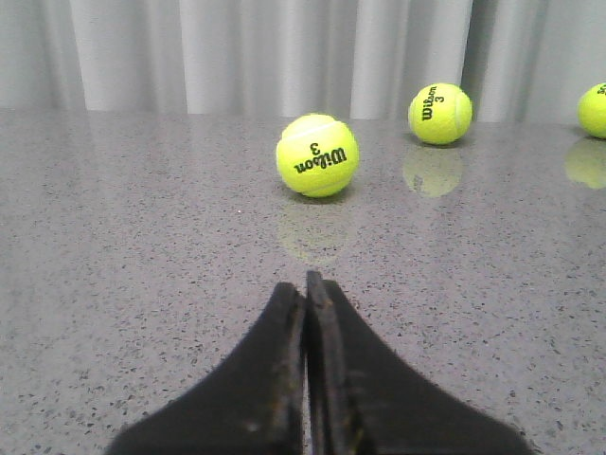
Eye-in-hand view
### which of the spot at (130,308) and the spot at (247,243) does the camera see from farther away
the spot at (247,243)

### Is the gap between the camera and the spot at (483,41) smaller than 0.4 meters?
no

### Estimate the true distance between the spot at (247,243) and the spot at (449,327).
approx. 0.144 meters

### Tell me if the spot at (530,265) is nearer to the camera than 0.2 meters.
no

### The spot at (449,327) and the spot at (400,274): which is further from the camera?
the spot at (400,274)

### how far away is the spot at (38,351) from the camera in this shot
approx. 0.224 meters

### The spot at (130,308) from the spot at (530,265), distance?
approx. 0.243 meters

